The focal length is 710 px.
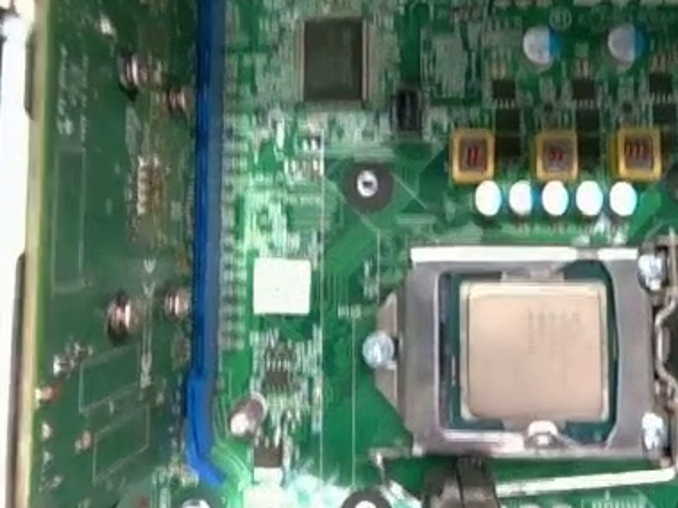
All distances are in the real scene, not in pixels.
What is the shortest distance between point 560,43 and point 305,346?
0.092 m

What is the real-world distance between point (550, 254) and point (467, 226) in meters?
0.020

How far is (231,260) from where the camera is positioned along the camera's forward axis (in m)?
0.169

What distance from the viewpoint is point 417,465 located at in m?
0.165

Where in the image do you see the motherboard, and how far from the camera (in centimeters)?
(113, 24), 11.7 centimeters

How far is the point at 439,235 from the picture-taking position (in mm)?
163

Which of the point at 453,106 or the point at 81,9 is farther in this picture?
the point at 453,106

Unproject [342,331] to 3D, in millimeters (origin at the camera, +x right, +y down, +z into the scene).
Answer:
(1, 18, 166)

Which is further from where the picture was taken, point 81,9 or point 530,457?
point 530,457

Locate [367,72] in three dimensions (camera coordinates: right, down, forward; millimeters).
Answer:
(7, -43, 164)

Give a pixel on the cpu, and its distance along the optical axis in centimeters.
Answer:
(535, 351), 15.6 centimeters

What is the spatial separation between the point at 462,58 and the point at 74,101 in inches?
3.60

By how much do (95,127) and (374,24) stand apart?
0.078m

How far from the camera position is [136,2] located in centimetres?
12.5

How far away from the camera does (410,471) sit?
0.165 metres

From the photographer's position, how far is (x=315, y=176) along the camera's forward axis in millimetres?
166

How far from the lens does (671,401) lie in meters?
0.155

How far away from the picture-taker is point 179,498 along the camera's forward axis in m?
0.170

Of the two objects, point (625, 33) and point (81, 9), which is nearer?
point (81, 9)
